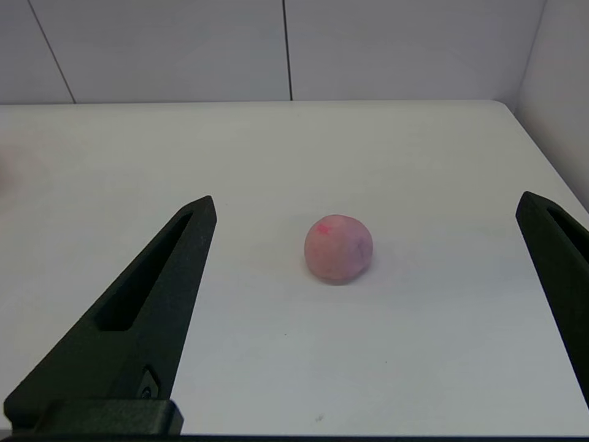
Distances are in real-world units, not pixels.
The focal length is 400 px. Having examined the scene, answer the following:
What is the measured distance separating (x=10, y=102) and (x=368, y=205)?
685 mm

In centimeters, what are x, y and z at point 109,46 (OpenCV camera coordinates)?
(-29.1, -27.7, 65.4)

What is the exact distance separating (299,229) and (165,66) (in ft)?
1.402

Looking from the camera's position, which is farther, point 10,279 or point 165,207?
point 165,207

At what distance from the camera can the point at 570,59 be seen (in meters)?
0.478

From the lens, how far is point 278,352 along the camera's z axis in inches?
11.54

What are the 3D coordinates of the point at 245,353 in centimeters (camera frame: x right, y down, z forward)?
(-3.6, 9.7, 29.5)

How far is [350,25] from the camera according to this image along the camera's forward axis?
1.949ft

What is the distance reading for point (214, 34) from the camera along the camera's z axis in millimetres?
625

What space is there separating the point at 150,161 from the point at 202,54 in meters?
0.219

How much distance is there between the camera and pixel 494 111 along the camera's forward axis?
23.51 inches

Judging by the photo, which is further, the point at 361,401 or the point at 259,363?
the point at 259,363

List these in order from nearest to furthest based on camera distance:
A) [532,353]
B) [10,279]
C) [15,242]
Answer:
1. [532,353]
2. [10,279]
3. [15,242]

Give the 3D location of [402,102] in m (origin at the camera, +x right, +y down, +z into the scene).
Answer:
(0.183, -0.199, 0.651)

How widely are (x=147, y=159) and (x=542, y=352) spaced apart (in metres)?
0.499

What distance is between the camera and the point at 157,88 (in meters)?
0.691

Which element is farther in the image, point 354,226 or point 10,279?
point 10,279

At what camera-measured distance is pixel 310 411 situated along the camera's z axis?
0.256 m

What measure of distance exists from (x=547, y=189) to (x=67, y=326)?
0.491m

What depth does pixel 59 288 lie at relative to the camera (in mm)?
367

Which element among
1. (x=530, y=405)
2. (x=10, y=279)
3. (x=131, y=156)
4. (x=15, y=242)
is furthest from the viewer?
(x=131, y=156)

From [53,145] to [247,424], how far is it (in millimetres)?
529

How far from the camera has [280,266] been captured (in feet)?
1.194
